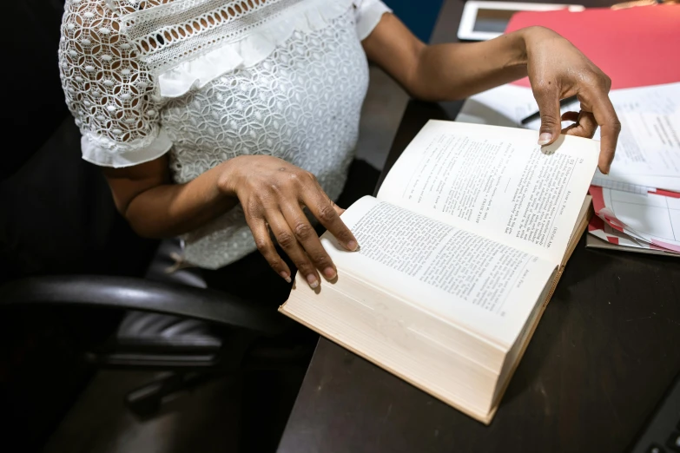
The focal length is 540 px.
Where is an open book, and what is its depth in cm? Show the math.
Position in the image: (454, 259)
Edge pixels: (371, 360), (561, 136)
Apparent size = sqrt((561 - 371)**2 + (360 - 136)**2) = 294 px
Actual size ~ 27.0 cm
Depth = focal length * actual size / apparent size = 540 * 27.0 / 294 = 49.6 cm
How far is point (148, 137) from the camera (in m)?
0.596
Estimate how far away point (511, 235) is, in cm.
51.3
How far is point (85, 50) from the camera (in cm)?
53.8
